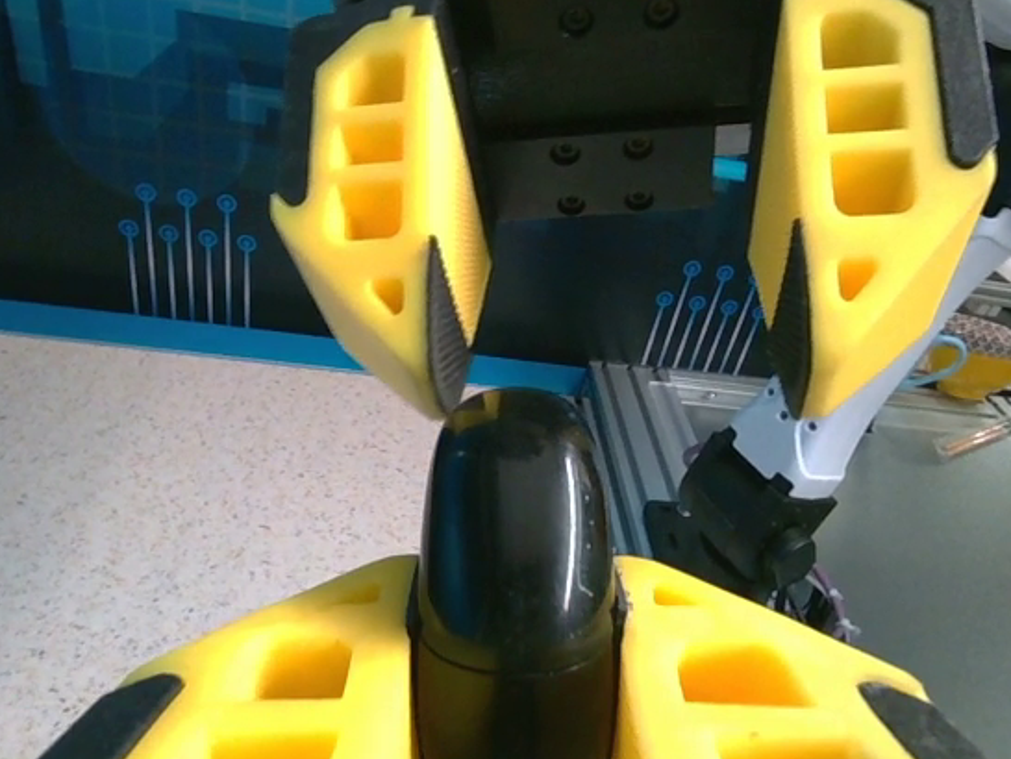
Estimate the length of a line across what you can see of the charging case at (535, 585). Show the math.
Physical span ≈ 2.0 cm
Endpoints: (413, 585), (615, 585)
Span in pixels = 615 - 413 = 202 px
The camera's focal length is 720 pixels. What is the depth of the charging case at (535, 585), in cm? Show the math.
Distance = focal length × physical span / span in pixels = 720 × 2.0 / 202 = 7.1 cm
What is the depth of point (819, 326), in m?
0.092
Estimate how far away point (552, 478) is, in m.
0.073
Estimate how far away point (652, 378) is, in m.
0.786
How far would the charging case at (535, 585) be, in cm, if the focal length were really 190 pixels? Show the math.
Distance = focal length × physical span / span in pixels = 190 × 2.0 / 202 = 1.9 cm
